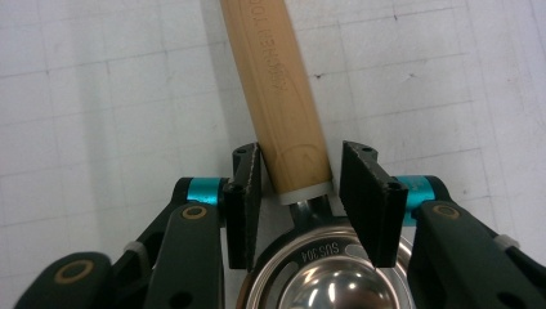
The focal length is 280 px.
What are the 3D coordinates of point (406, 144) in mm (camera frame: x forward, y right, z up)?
(111, 53, 4)

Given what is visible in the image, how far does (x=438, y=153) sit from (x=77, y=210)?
14.5cm

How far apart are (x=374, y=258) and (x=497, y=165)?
78 millimetres

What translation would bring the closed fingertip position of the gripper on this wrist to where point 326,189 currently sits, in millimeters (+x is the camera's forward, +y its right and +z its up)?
(-21, 9, -5)

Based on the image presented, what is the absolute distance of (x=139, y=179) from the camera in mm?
110

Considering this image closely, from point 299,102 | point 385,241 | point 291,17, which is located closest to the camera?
point 385,241

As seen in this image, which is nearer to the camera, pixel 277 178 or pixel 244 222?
pixel 244 222

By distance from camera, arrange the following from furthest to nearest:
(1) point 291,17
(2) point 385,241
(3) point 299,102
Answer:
(1) point 291,17
(3) point 299,102
(2) point 385,241

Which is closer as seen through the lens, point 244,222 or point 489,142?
point 244,222

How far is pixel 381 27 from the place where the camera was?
11.3 centimetres

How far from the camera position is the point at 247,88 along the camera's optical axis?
0.097m

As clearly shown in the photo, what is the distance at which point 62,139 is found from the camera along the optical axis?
11.1cm

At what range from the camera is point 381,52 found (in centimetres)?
11.3

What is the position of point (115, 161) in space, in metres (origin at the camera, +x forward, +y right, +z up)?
(0.111, -0.062, -0.003)

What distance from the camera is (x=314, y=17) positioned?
0.113 metres

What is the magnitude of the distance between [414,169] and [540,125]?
54mm

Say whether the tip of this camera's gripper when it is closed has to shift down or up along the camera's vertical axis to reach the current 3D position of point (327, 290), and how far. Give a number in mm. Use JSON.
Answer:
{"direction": "down", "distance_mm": 36}

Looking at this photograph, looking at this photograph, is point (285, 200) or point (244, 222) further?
point (285, 200)

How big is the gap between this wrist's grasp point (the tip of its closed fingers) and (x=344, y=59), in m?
0.049

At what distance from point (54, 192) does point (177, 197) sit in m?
0.069

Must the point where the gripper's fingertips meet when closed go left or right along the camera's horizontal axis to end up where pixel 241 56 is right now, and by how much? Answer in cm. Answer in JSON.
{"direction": "left", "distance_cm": 2.0}

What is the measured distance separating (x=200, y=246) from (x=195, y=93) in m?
0.072

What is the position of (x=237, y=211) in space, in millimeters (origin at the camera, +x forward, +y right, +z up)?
(68, -9, -14)

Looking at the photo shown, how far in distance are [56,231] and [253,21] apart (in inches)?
4.33

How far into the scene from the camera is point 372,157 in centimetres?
8.0

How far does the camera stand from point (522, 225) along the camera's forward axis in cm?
10.9

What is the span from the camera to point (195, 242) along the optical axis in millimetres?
57
